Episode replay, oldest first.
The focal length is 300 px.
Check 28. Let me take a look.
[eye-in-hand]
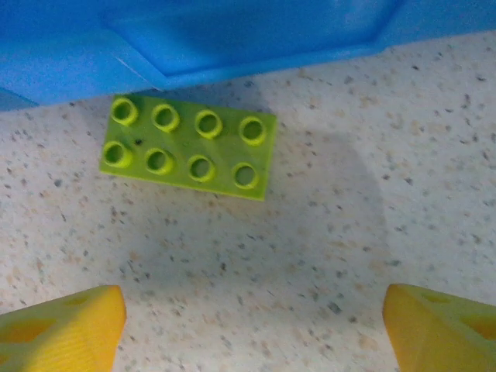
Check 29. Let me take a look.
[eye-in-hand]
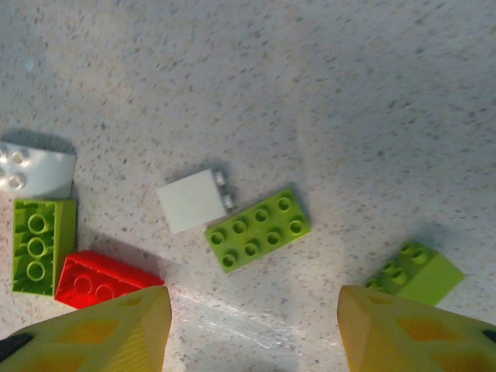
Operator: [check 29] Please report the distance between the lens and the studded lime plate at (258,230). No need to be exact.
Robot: 19 centimetres
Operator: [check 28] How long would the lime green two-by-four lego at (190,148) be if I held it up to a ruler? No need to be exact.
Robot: 6 centimetres
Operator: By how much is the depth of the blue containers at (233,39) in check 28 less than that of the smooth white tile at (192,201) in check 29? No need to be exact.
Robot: 11 centimetres
